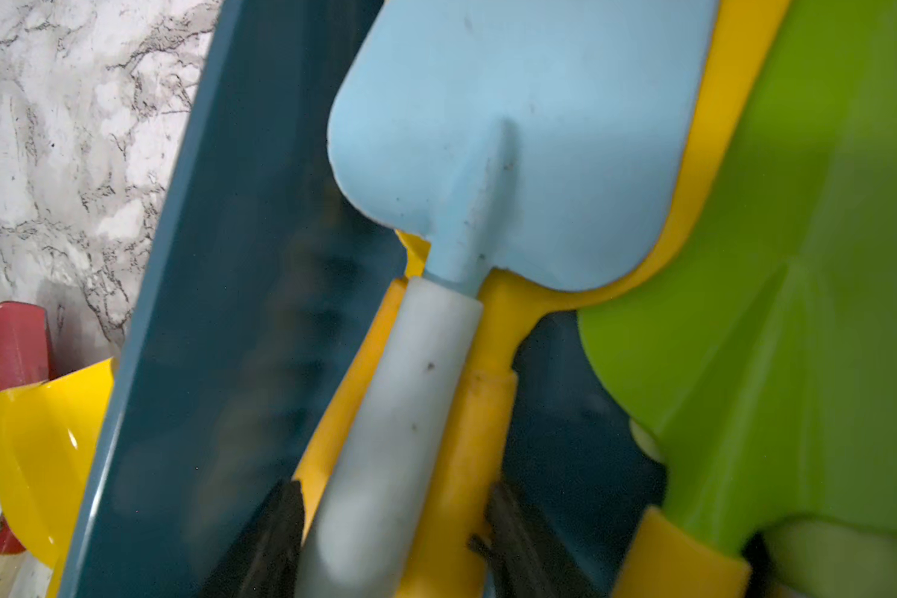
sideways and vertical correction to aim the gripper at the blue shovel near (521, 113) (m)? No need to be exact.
It needs 0.02 metres right and 0.08 metres up.
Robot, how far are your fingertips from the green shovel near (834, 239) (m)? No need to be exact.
Something like 0.10 metres.
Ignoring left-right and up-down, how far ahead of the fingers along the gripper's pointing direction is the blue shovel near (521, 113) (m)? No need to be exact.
0.02 metres more.
